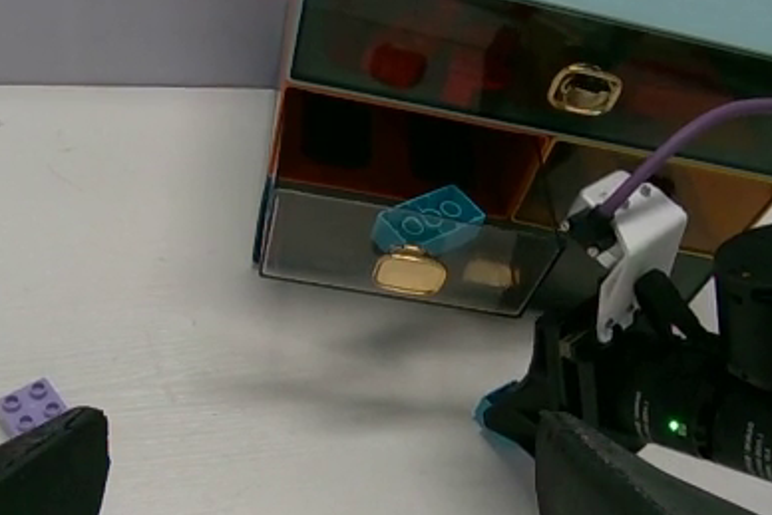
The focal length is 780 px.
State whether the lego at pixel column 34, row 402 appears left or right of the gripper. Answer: left
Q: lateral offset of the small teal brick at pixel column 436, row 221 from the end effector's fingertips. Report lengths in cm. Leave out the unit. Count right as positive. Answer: 5.9
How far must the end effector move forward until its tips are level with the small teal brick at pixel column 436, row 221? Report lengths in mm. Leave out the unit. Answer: 279
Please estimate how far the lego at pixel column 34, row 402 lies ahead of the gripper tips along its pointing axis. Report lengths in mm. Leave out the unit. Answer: 168
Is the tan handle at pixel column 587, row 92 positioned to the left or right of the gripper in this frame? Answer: right
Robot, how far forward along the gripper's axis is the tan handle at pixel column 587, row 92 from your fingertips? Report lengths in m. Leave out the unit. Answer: 0.309
